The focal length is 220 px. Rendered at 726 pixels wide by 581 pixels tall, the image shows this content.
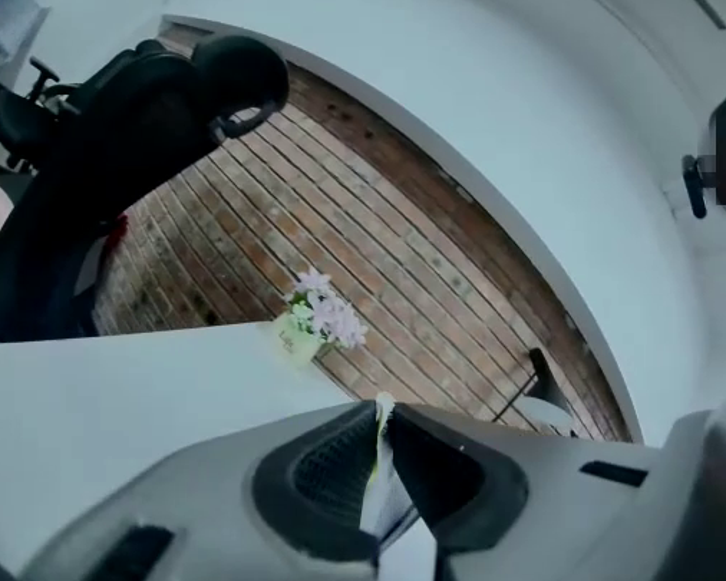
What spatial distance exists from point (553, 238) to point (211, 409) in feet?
2.730

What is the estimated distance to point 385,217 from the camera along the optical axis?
0.629m

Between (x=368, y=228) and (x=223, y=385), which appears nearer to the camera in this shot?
(x=223, y=385)

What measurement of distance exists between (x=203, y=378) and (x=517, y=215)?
76.4cm

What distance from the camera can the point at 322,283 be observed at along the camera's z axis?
17.46 inches

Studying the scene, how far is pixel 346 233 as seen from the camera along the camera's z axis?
24.48 inches

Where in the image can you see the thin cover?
(379, 482)

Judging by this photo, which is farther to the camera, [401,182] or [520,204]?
[401,182]

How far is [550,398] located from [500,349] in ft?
0.822

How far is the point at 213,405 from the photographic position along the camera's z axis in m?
0.212

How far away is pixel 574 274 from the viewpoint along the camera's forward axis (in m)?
0.482

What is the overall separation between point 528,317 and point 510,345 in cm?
12.0

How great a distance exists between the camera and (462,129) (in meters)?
0.515

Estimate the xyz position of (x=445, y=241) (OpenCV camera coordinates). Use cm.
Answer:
(25.0, -15.1, 62.6)

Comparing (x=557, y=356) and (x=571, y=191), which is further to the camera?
(x=557, y=356)

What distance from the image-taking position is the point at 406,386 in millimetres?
582

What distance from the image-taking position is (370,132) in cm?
65.8

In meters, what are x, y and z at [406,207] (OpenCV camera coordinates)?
(0.131, -0.257, 0.634)
